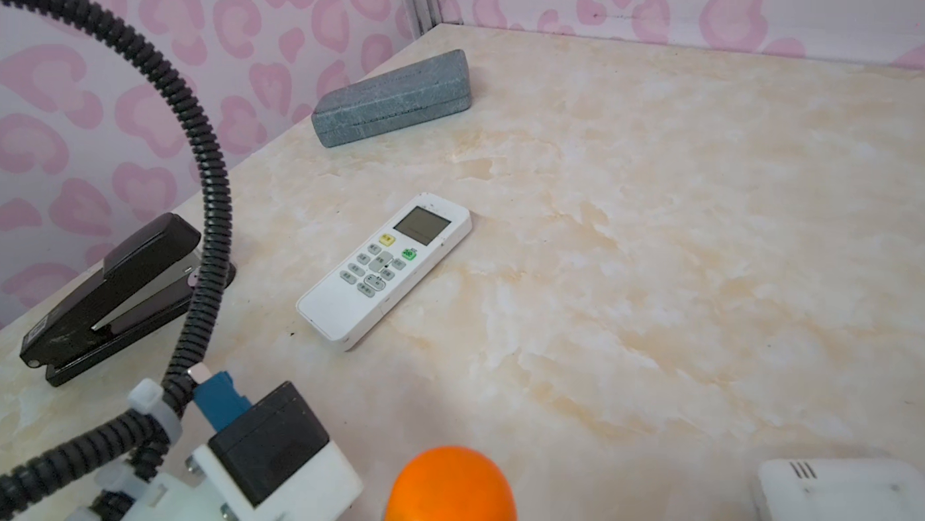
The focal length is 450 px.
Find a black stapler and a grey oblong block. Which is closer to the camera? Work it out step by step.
Black stapler: at (137, 292), depth ≈ 34.2 cm
Grey oblong block: at (424, 91), depth ≈ 42.2 cm
Comparison: 34.2 < 42.2
Answer: black stapler
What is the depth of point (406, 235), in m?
0.318
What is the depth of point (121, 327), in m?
0.351
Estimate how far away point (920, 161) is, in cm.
26.6
